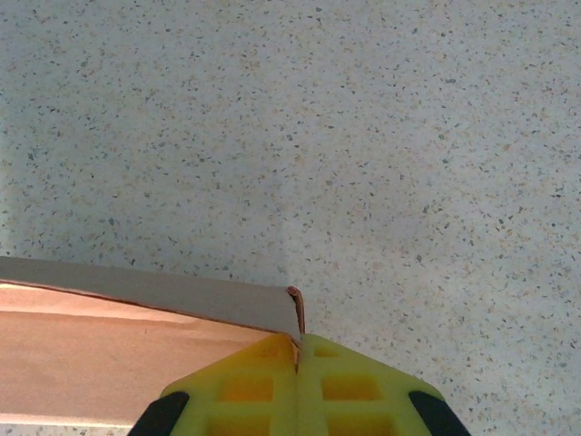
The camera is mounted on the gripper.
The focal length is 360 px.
**how far between the spot at x=42, y=256 and the spot at x=557, y=170
In metres, please. Answer in a sentence.**
The distance of the spot at x=42, y=256 from the spot at x=557, y=170 is about 0.331 metres.

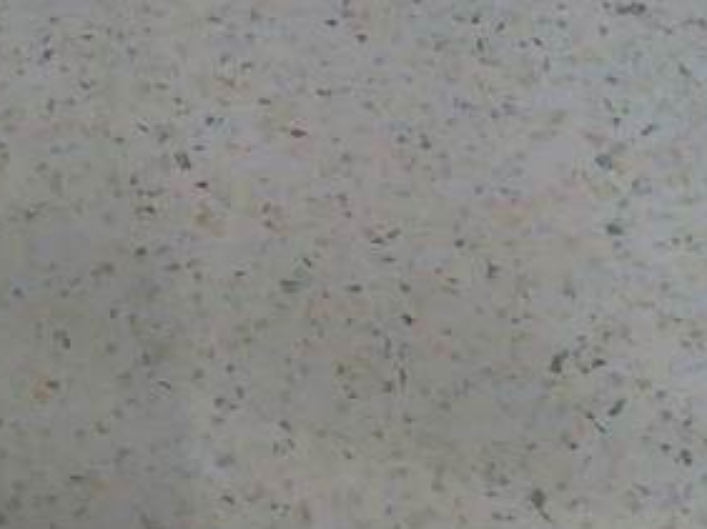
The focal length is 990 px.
**how far between the spot at x=638, y=460 and the spot at x=602, y=377
In metres, please. Answer in a sentence.**
The distance of the spot at x=638, y=460 from the spot at x=602, y=377 is about 0.020 metres.

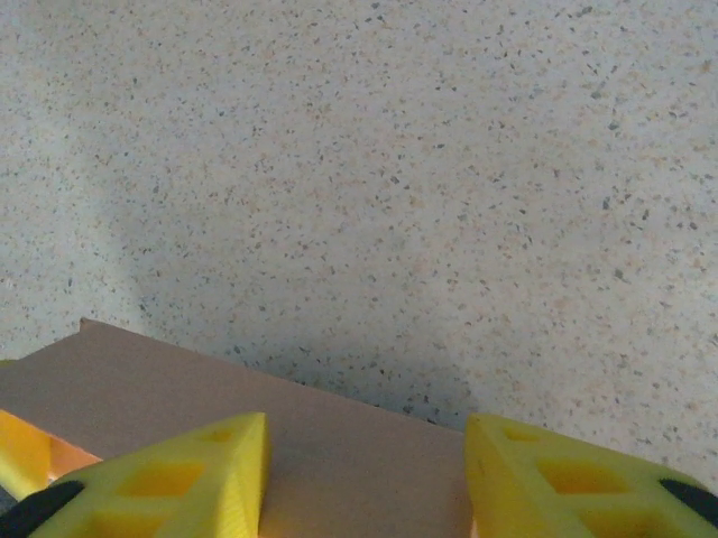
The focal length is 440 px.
**how far between the spot at x=684, y=488 and the spot at x=461, y=254
In metres, please. Answer in a sentence.**
The distance of the spot at x=684, y=488 from the spot at x=461, y=254 is about 0.154 metres.

